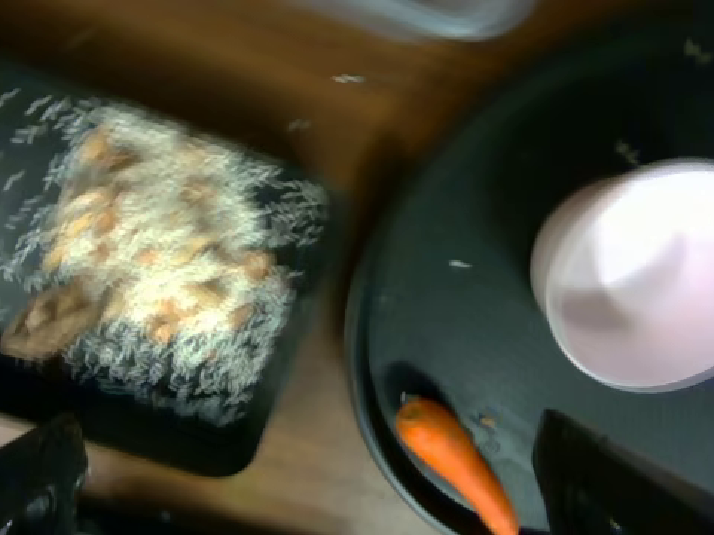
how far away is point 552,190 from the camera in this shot 28.7 cm
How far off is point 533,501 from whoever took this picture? 35.4 cm
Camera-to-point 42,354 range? 25.2 cm
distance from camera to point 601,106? 27.6 cm
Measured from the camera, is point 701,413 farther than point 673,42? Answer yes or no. yes
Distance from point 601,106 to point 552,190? 5.1 cm
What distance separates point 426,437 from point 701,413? 19.6 cm
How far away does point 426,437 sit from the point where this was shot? 29.7 cm
